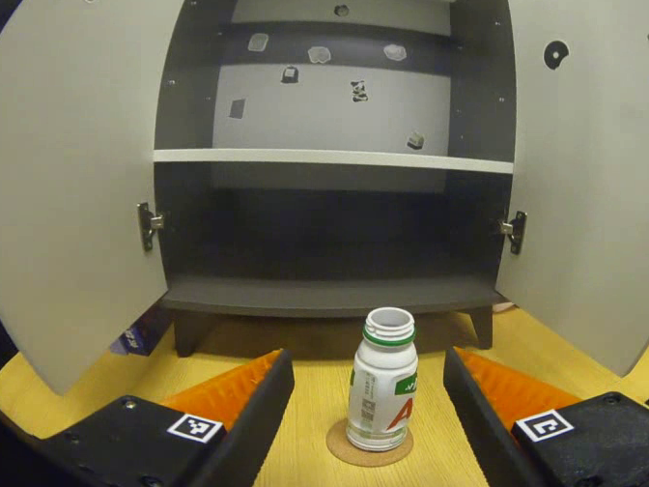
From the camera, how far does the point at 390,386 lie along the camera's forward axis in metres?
0.207

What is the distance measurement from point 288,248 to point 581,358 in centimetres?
55.7

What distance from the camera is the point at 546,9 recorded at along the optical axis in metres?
0.185

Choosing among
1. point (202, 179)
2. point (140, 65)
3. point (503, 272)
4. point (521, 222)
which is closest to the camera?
point (140, 65)

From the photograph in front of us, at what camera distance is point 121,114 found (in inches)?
9.10

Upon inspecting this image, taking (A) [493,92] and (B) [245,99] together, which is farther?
(B) [245,99]

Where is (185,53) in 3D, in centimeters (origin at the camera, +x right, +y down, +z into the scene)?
(-23.2, -31.8, 35.9)

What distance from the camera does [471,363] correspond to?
0.397ft

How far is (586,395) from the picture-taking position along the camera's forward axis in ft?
0.885

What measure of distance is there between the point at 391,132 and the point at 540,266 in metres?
0.431

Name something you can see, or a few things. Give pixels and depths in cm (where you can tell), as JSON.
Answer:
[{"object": "round coaster", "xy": [371, 458]}, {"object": "bottle", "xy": [382, 382], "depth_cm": 20.6}, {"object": "open cabinet", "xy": [334, 174], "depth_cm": 57.5}]

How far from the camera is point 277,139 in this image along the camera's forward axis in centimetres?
58.3

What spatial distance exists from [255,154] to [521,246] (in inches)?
13.33

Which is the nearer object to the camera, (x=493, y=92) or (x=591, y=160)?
(x=591, y=160)

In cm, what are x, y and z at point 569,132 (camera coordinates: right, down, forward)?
(24.5, -12.2, 22.0)

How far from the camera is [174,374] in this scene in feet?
1.207

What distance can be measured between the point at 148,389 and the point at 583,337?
52.4cm

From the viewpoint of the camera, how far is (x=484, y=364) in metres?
0.118
